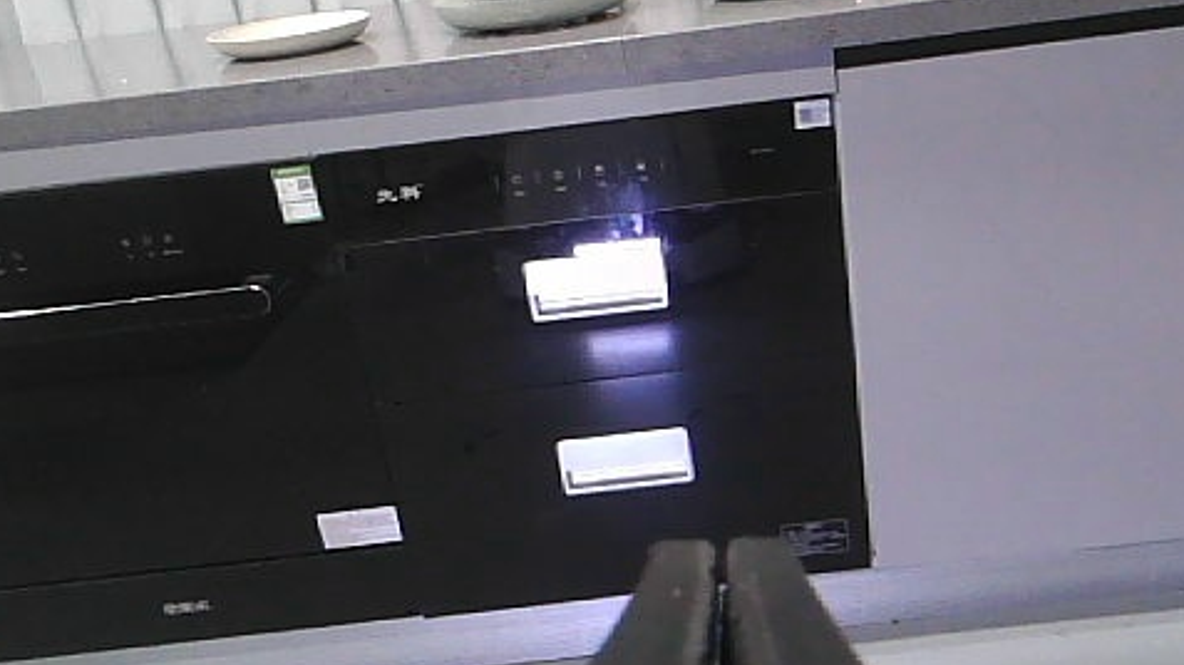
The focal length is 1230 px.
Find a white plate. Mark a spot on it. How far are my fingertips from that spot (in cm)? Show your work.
Where the fingertips would meet: pixel (719, 633), depth ≈ 12.0 cm
White plate: pixel (321, 28), depth ≈ 154.1 cm
Ahead = object depth − fingertip depth = 154.1 − 12.0 = 142.1 cm
Right of the fingertips ≈ -49.5 cm
Down from the fingertips ≈ -40.2 cm
Distance = √(ahead² + right² + down²) = √(142.1² + (-49.5)² + (-40.2)²) = 155.8 cm
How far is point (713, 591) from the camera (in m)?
0.10
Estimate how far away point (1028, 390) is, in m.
1.50
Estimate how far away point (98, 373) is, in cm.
147.4
